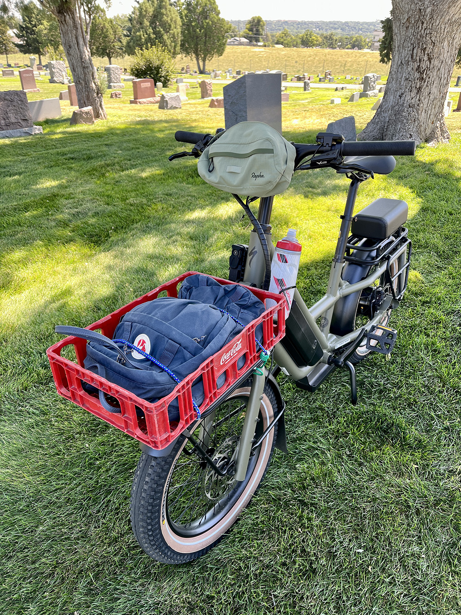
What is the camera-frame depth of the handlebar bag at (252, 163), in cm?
132.2
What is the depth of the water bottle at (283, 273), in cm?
156.7
